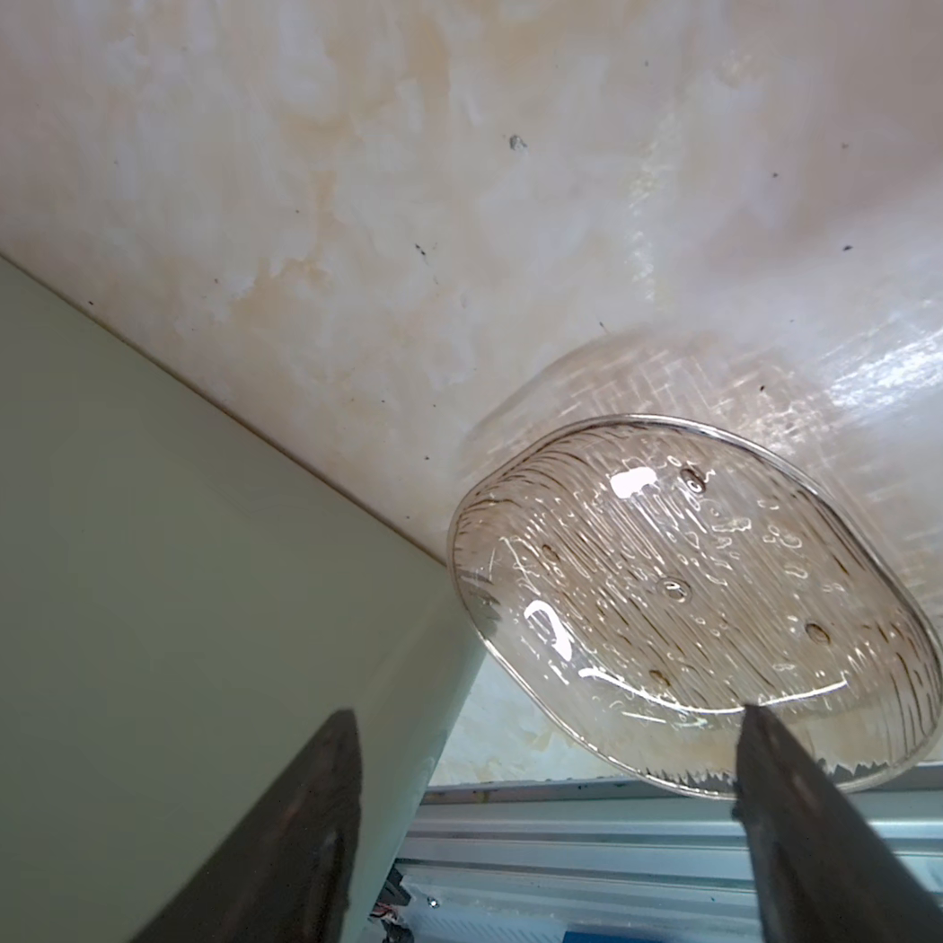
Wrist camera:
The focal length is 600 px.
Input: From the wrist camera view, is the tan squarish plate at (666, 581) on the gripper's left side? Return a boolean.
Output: false
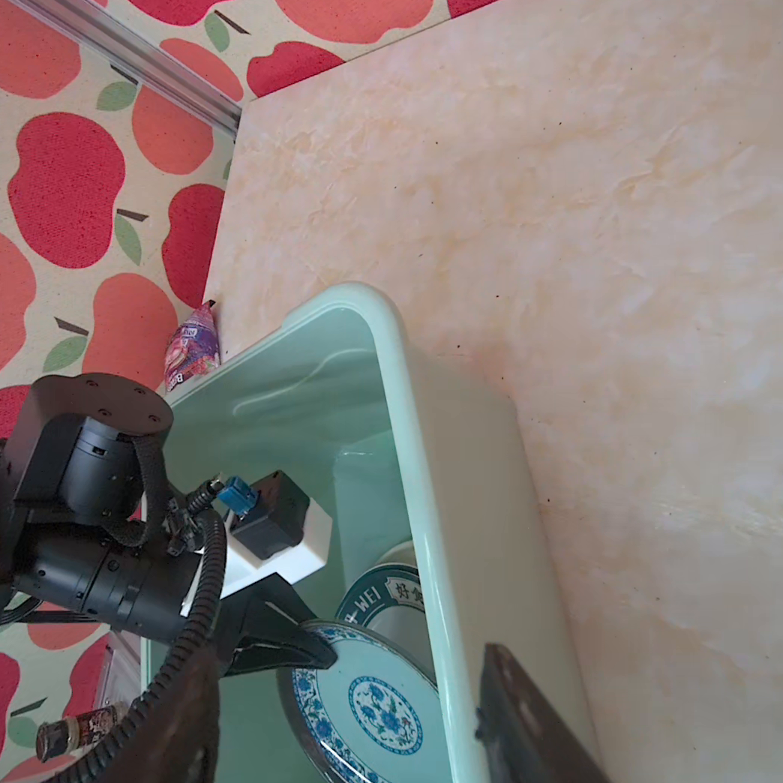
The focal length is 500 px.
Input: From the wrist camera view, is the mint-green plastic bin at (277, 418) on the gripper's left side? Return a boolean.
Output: true
